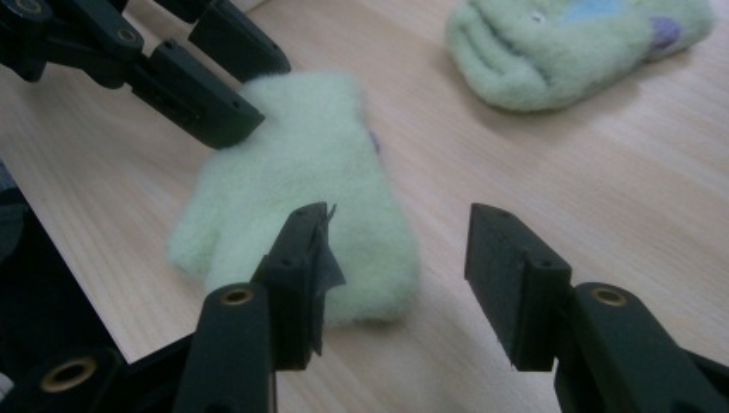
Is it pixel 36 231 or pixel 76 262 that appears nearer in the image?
pixel 76 262

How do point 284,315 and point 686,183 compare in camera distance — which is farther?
point 686,183

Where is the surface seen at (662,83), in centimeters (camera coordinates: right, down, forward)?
(13.4, -5.5, 16.6)

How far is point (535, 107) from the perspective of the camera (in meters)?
0.153

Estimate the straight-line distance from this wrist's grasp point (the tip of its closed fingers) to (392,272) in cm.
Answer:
1.4

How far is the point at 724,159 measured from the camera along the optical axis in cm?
14.5

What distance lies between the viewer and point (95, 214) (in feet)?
0.513

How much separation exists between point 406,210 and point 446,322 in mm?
44

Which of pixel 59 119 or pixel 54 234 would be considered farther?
pixel 59 119

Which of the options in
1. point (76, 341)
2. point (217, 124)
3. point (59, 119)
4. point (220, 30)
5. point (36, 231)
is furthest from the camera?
point (36, 231)

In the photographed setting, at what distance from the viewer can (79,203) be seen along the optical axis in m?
0.160

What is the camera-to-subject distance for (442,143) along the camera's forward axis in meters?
0.160

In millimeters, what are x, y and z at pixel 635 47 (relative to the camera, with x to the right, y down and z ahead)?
(111, -65, 152)

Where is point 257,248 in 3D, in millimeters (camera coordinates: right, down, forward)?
(-31, 12, 109)

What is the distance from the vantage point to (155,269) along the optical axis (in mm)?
142

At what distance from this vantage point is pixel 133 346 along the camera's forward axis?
0.128 meters

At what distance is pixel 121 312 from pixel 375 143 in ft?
0.367

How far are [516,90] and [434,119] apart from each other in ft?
0.116

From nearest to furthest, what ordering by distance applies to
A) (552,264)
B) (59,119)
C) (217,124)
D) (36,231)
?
(552,264) < (217,124) < (59,119) < (36,231)

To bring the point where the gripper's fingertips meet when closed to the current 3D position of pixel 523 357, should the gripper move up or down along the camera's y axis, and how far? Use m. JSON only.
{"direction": "down", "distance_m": 0.023}

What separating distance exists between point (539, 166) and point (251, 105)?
0.115 m

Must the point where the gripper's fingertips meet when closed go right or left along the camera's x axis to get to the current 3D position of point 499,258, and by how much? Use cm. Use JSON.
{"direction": "right", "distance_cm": 2.1}

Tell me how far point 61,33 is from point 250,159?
0.210 feet

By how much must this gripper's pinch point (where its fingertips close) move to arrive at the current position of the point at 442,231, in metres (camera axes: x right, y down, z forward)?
(0.021, 0.003, 0.027)

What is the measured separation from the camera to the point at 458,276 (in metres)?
0.131

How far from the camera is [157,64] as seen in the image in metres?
0.120

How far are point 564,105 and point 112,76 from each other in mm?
168
